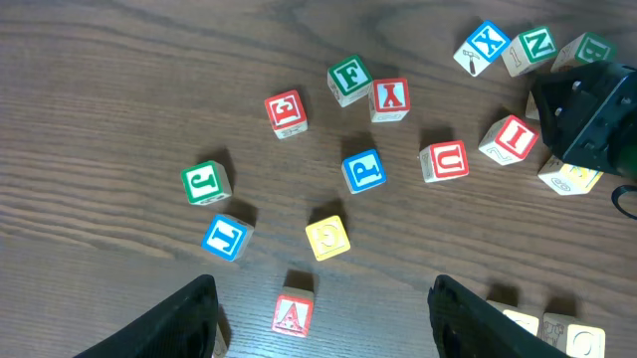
[request] lateral delta fingertips to the red-framed cube near <284, 105>
(1) left 31 millimeters
(2) right 31 millimeters
[reply] 1
[request] In the left-right direction, how far is the yellow cube near <325, 232> from the fingers in millimetres?
[reply] right 5 millimeters
[request] does the tool need to go right to center on the blue-framed cube near <363, 170>
(1) No
(2) Yes
[reply] 2
[request] Gripper-frame vertical error to the red-framed cube near <284, 105> in millimetres?
[reply] up 6 millimeters
[request] How far is the red-framed cube near <284, 105> in front of your fingers, counting only the gripper's forward direction?
(1) 108 millimeters
(2) 208 millimeters
[reply] 2
[request] Along the approach direction, how far is the blue-framed cube near <363, 170> past the fingertips?
(1) 662 millimeters
(2) 428 millimeters
(3) 178 millimeters
(4) 276 millimeters
[reply] 3
